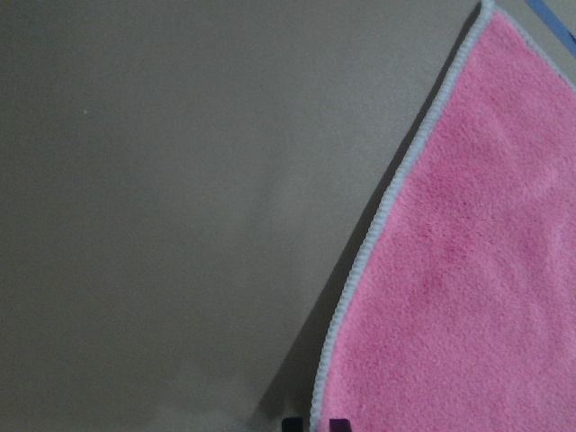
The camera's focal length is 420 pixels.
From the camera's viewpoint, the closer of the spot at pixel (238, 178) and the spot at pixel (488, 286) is the spot at pixel (238, 178).
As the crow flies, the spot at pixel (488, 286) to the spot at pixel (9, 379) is 20.4 centimeters.
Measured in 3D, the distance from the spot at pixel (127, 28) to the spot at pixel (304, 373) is 15.3 centimeters.
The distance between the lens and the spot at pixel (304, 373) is 17.6 centimeters.
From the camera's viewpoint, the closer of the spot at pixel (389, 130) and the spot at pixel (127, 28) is the spot at pixel (127, 28).
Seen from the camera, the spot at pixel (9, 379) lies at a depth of 13.8 centimeters.
